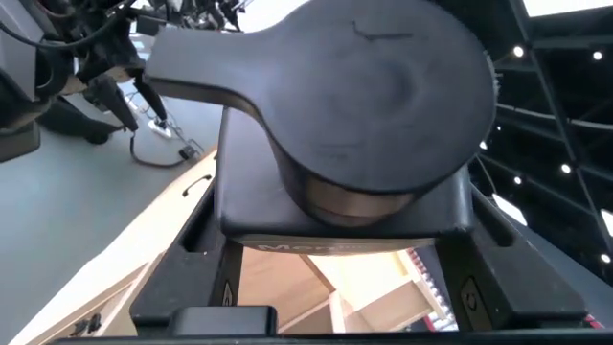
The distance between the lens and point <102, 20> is 41.6 centimeters.
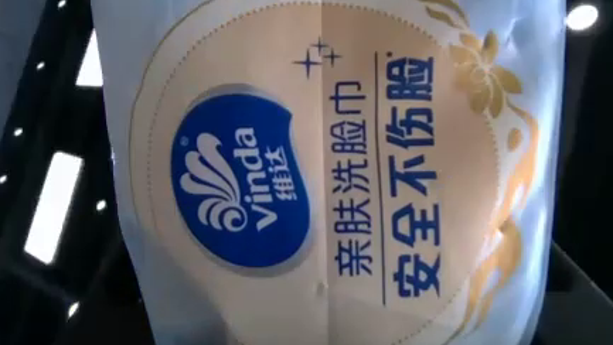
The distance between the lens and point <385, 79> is 6.1 centimeters.
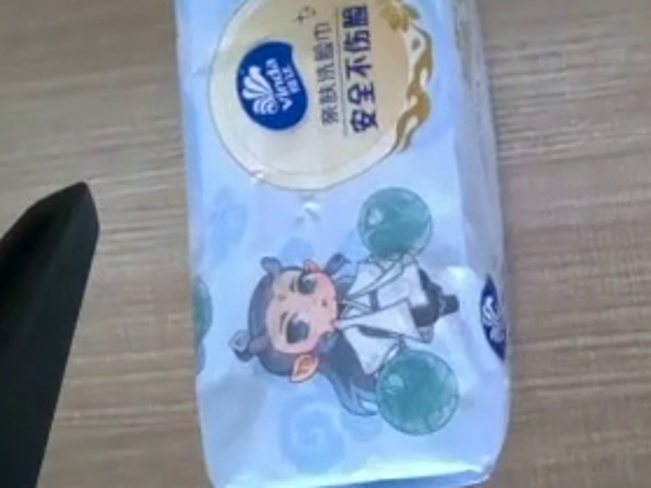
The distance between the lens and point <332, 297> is 18.1 centimeters.
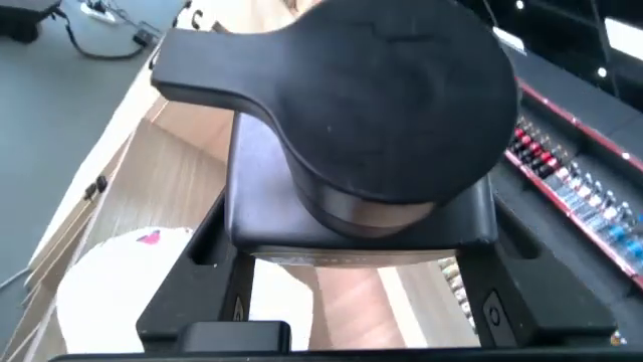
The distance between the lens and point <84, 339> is 31.5 centimeters.
